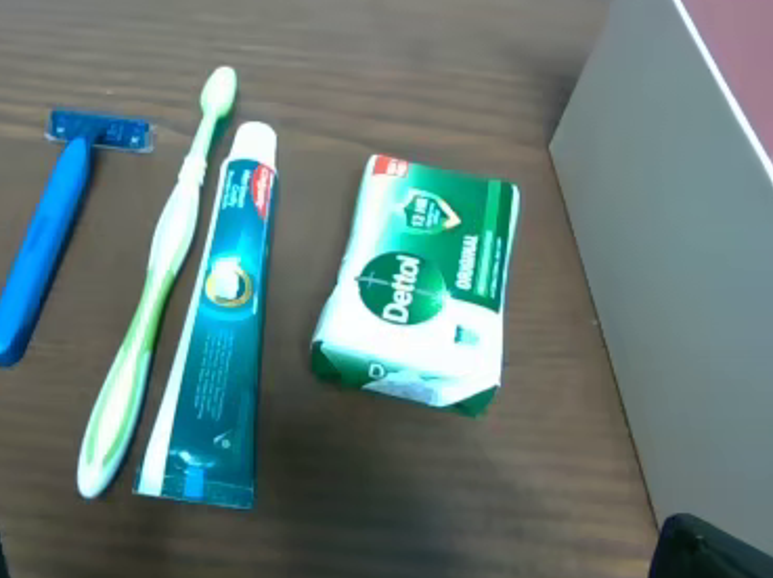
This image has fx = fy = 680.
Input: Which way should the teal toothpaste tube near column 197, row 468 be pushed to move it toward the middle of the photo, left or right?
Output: right
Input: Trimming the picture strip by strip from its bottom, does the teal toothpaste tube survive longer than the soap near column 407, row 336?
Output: no
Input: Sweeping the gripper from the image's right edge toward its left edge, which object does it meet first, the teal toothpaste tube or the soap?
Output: the soap
